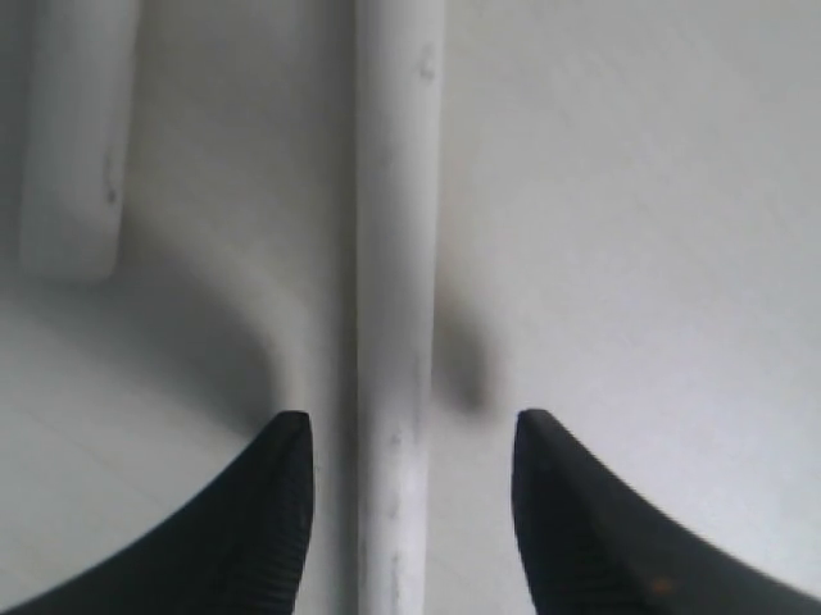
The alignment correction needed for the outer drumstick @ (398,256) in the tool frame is 0.3 centimeters to the left and 3.7 centimeters up.
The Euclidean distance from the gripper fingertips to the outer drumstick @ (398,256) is 3.9 centimeters.
